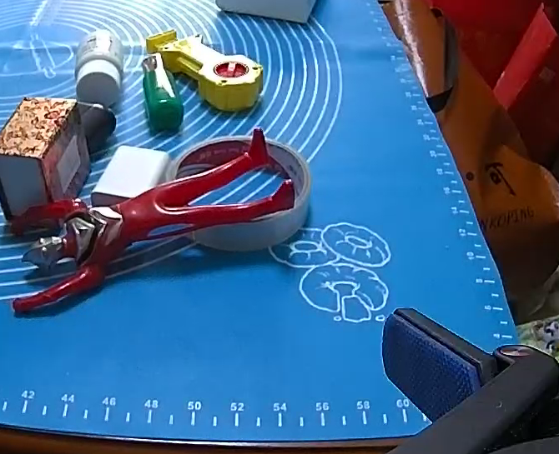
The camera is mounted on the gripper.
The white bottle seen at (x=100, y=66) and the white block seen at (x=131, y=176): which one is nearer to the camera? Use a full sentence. Of the white bottle seen at (x=100, y=66) and the white block seen at (x=131, y=176), the one in front from the camera's view is the white block.
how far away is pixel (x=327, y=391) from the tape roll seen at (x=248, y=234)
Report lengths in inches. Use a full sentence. The 3D distance between the tape roll seen at (x=248, y=234) and pixel (x=327, y=391) comes to 3.9 in.
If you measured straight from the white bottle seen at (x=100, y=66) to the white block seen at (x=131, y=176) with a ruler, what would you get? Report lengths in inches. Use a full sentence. A string stretched from the white bottle seen at (x=100, y=66) to the white block seen at (x=131, y=176) would measure 4.6 in.
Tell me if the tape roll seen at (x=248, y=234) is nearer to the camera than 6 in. No
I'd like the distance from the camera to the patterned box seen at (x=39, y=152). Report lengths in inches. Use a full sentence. The patterned box seen at (x=39, y=152) lies at roughly 12.3 in from the camera.
